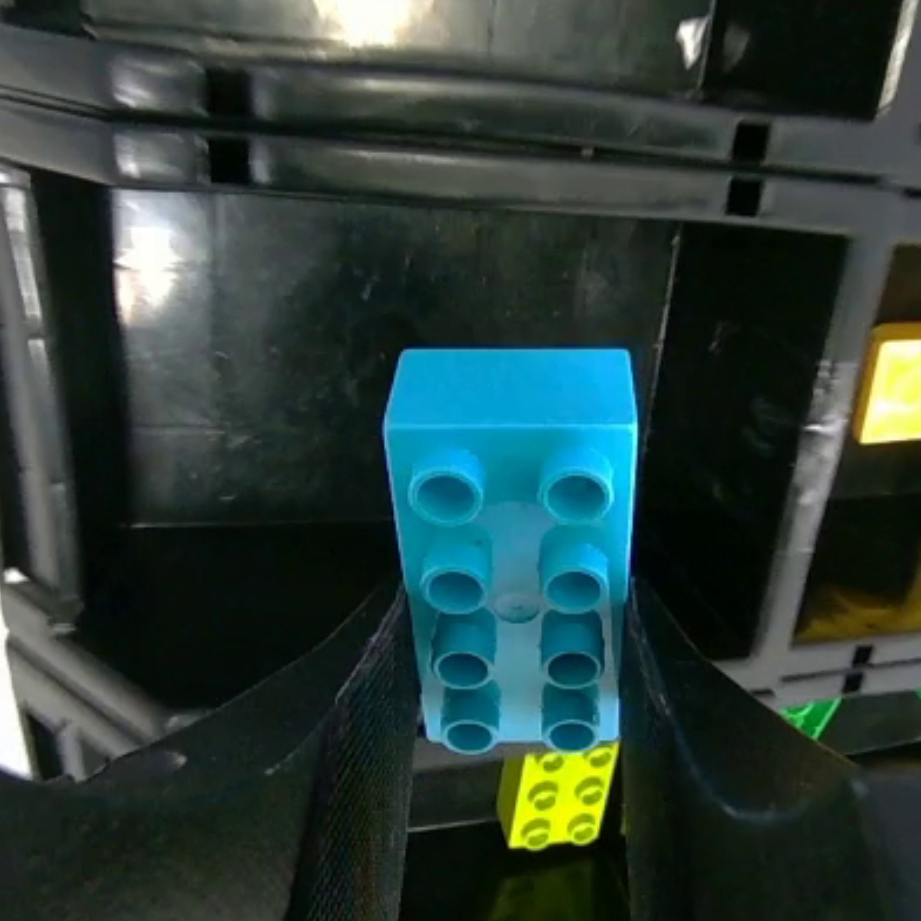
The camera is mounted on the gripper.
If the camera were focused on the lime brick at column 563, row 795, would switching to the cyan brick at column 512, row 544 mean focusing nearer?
yes
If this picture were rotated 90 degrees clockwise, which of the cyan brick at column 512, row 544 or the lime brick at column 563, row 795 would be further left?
the lime brick
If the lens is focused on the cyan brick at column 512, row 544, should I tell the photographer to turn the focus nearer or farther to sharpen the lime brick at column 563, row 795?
farther
